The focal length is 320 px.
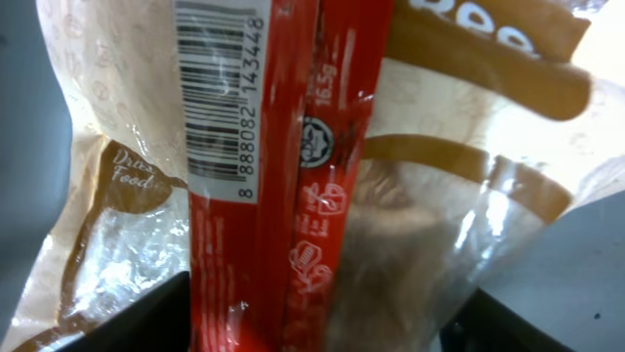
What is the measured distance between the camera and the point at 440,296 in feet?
0.254

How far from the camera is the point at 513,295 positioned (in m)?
0.099

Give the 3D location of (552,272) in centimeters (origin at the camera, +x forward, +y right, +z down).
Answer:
(9.5, 7.2, 2.9)

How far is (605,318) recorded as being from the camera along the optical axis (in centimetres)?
9.6

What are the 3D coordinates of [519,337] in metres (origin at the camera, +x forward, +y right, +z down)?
(0.057, 0.038, 0.029)

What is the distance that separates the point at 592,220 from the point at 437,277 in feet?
0.166

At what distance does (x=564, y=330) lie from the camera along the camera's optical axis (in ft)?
0.325

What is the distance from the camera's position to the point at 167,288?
7.5 cm

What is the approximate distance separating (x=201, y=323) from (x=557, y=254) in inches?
3.95

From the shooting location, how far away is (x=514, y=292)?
0.098m

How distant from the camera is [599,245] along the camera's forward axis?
0.091 metres

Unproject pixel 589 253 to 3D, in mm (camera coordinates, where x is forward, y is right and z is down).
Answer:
(92, 80, 22)

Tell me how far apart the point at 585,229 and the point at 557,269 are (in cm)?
1.5

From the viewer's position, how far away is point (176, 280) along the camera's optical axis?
7.9cm

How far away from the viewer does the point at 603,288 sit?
0.309ft
